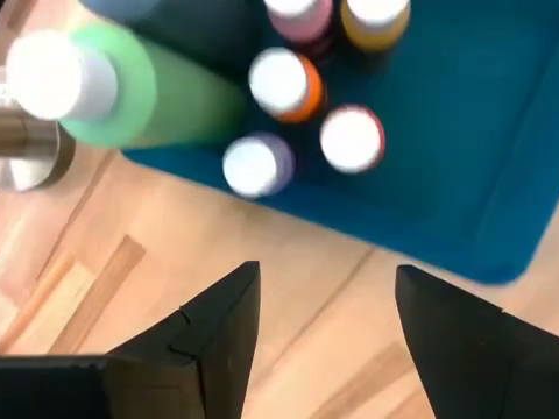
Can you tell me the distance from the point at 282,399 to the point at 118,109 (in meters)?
0.273

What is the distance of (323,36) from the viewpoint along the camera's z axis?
0.677 ft

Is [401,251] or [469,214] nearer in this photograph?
[401,251]

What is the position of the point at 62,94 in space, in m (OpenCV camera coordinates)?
(-0.072, -0.038, 0.127)

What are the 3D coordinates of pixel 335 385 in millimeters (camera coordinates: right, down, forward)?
(47, 146, 308)

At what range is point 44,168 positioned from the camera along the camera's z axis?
0.307 meters

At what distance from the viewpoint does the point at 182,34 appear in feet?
0.537

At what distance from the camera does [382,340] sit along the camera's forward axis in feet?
0.962

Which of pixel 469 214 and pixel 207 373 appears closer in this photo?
pixel 207 373

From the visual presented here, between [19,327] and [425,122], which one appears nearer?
[425,122]

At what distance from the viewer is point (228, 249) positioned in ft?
1.004

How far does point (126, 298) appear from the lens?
1.094 ft

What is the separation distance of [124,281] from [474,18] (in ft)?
1.099

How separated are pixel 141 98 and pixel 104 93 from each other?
0.015 m

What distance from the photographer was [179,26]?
6.23 inches

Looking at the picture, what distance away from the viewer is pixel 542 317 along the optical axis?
26.5 centimetres

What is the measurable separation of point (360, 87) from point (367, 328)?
0.183 metres
